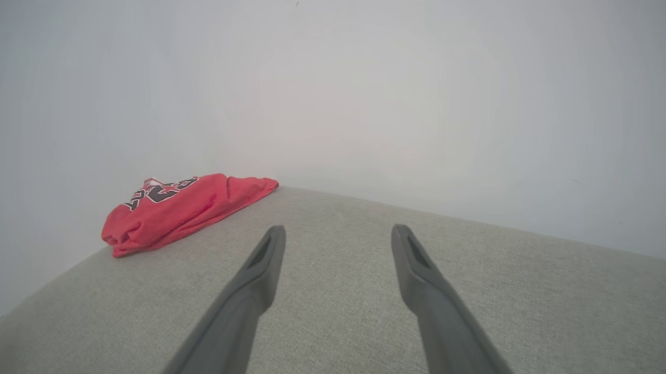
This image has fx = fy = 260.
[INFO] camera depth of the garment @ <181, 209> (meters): 0.430
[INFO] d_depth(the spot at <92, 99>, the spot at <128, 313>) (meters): 0.454
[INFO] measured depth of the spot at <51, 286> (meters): 0.383
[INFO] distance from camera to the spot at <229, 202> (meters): 0.472
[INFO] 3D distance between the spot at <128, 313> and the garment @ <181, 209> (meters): 0.169
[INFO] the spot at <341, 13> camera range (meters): 0.478
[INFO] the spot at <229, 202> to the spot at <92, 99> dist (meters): 0.679
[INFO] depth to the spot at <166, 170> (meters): 0.975
